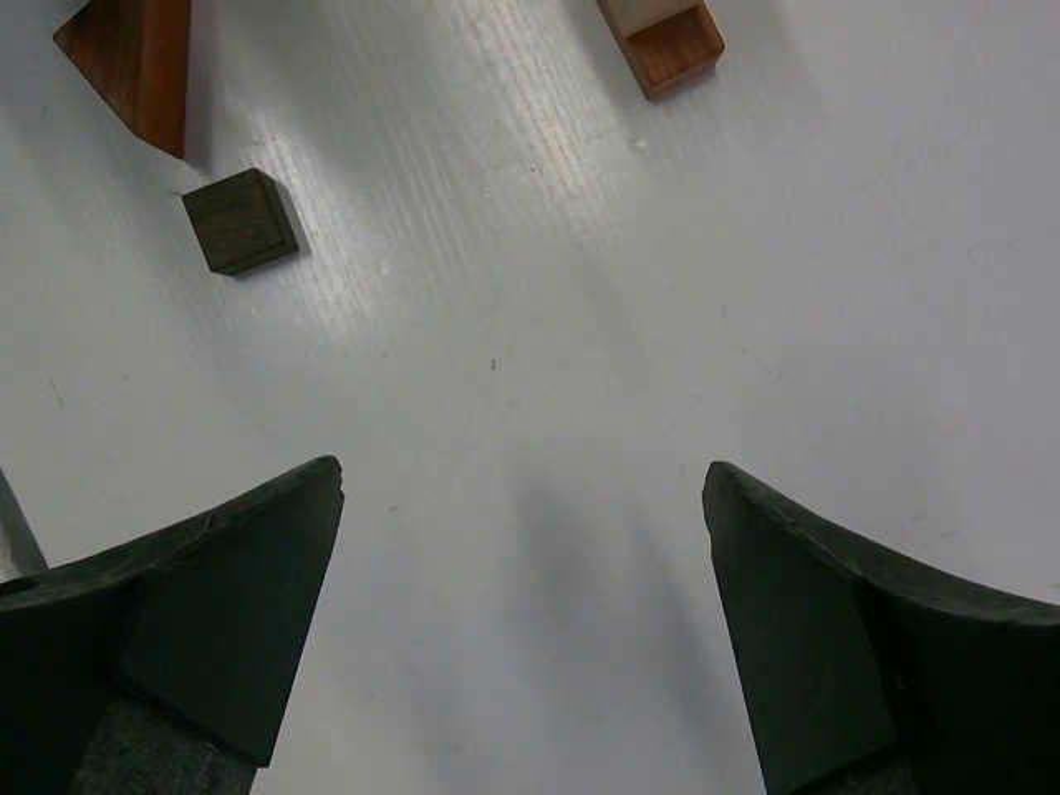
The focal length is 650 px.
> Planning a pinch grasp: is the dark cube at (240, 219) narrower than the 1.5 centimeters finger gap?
No
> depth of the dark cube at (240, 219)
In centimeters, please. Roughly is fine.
Approx. 23 centimeters
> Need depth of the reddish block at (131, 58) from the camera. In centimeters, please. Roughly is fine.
Approx. 21 centimeters
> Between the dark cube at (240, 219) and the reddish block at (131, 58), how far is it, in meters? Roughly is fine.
Approx. 0.06 meters
